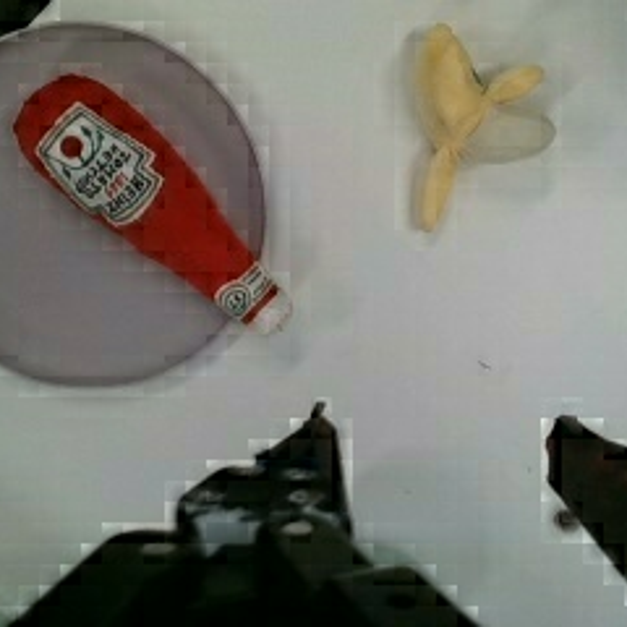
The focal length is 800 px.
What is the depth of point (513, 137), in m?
0.557
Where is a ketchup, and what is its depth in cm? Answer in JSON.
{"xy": [92, 147], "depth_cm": 50.7}
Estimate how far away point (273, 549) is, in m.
0.104
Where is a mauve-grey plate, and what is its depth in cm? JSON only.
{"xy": [45, 293], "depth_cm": 54.1}
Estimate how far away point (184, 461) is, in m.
0.566
